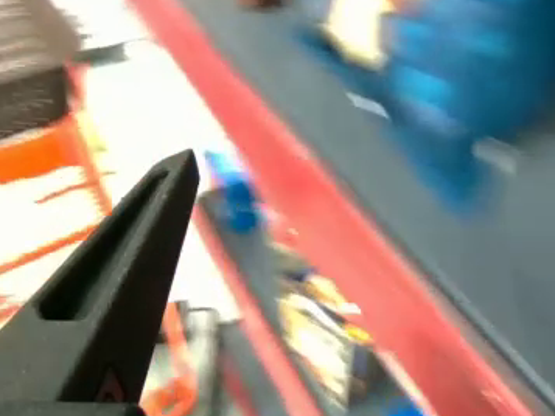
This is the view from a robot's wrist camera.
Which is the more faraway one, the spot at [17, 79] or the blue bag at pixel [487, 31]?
spot at [17, 79]
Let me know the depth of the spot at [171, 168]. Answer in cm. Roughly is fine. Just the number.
12
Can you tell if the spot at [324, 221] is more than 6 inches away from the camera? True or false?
true
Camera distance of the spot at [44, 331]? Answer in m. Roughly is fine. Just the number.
0.08
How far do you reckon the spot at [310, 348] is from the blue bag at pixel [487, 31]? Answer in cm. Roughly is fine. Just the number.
44
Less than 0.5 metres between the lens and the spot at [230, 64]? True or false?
true
